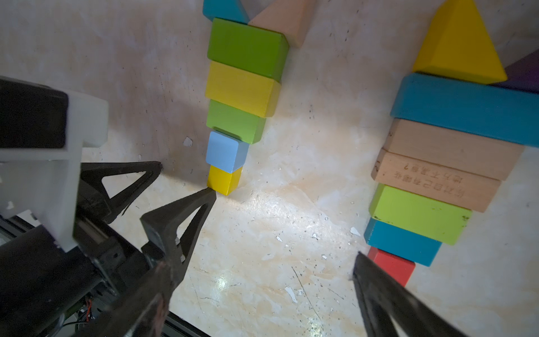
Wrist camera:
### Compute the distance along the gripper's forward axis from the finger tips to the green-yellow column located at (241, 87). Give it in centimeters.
10.7 cm along the approach axis.

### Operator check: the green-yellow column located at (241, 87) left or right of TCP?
The green-yellow column located at (241, 87)? left.

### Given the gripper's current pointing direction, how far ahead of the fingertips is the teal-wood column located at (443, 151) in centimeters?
Around 6.6 cm forward.

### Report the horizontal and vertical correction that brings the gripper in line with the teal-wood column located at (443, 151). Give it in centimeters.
13.2 cm to the right and 3.2 cm up, then it's aligned.

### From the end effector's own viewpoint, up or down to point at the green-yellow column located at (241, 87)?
Go up.

